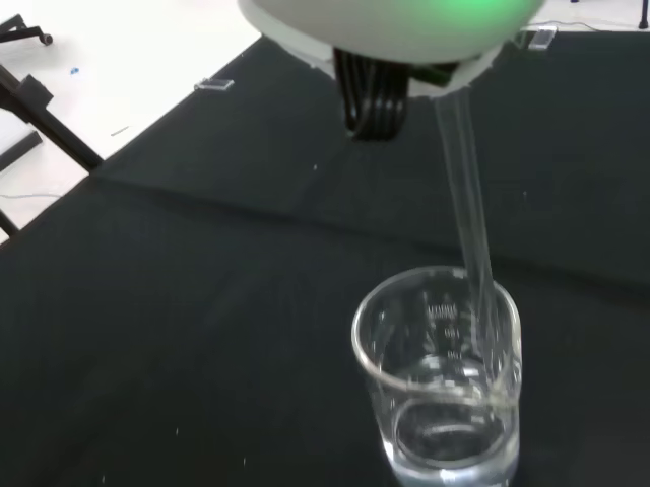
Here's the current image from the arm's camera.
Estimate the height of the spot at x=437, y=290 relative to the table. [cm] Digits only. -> 8.8
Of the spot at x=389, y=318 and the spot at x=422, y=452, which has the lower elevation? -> spot at x=422, y=452
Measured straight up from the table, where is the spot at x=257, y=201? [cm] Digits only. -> 0.0
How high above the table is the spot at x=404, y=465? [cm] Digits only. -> 2.9
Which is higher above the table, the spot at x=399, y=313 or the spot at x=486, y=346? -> spot at x=399, y=313
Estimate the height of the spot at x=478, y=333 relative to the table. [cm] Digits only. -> 6.5
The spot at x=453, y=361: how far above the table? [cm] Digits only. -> 4.3
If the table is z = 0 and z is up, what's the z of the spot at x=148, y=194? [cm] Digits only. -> 0.0
